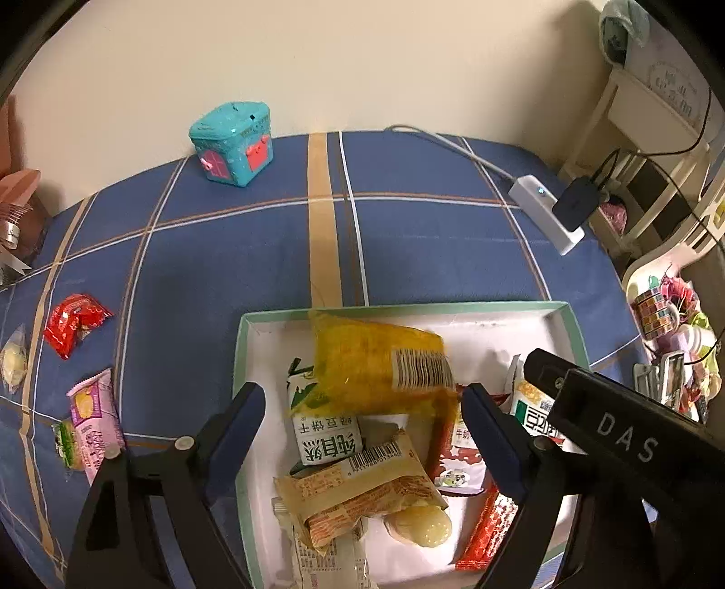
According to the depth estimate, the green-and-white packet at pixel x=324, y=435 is 15.6 cm from the camera.
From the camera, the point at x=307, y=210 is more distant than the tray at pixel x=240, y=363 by 9.0 cm.
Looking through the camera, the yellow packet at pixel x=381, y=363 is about 13.9 cm away.
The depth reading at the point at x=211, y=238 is 24.3 cm.
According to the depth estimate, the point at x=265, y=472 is 16.2 cm from the camera.
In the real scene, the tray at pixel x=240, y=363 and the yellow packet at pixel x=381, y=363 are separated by 9.8 cm, point to point.
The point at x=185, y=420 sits 17.2 cm from the camera.
